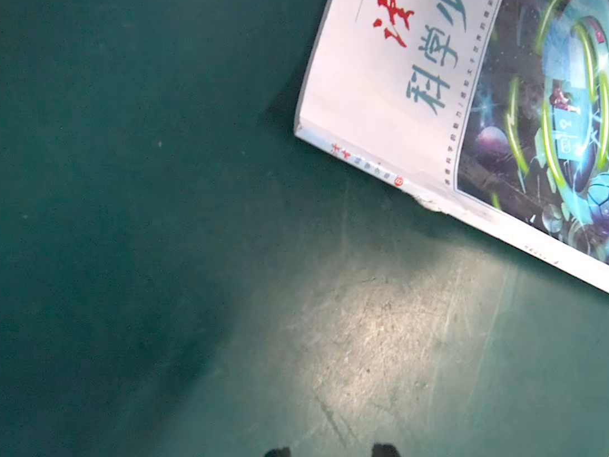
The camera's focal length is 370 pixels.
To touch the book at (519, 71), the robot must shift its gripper 9.6 centimetres right, 6.6 centimetres up and 14.4 centimetres forward.
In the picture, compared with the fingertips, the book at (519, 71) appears higher.
